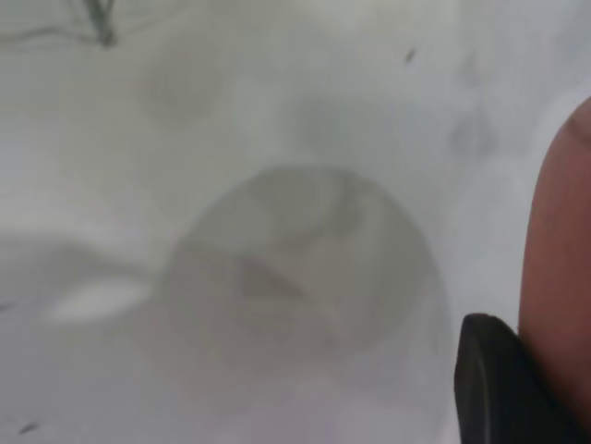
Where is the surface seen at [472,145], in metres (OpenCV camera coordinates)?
(0.111, -0.054, 0.369)

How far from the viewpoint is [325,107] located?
319mm

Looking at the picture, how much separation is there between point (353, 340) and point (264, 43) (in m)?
0.17

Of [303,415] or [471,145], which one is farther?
[471,145]

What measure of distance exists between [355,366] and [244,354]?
67 millimetres

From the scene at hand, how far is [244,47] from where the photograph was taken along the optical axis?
0.30m

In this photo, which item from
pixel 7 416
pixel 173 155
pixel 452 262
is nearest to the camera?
pixel 7 416

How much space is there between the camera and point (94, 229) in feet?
0.84

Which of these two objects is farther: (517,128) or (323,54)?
(517,128)

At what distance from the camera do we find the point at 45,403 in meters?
0.24

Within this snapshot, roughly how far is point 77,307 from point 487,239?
25.0 centimetres

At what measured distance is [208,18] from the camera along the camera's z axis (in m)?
0.29

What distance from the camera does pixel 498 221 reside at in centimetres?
37.4

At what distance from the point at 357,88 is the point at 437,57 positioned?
6.7cm

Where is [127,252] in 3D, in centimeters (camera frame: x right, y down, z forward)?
(-8.1, 1.1, 26.3)

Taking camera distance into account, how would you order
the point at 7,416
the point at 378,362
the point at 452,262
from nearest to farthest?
the point at 7,416 < the point at 378,362 < the point at 452,262

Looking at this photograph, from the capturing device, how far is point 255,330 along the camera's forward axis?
11.38 inches

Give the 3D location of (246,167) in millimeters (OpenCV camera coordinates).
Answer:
(-29, -32, 294)

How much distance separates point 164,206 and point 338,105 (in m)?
0.12

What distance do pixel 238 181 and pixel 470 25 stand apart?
0.20 metres

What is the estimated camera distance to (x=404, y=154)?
1.125ft

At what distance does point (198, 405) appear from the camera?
27.3cm

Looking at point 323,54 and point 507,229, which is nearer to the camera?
point 323,54
